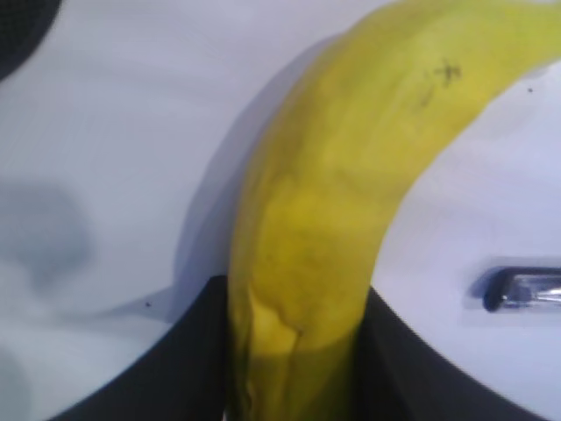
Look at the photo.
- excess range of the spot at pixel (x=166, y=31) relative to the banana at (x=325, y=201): 3cm
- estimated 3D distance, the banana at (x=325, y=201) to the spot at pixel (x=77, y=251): 7cm
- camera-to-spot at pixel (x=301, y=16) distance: 11cm
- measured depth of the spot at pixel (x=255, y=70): 11cm
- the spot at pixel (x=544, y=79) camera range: 12cm
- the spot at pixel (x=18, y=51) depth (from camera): 11cm
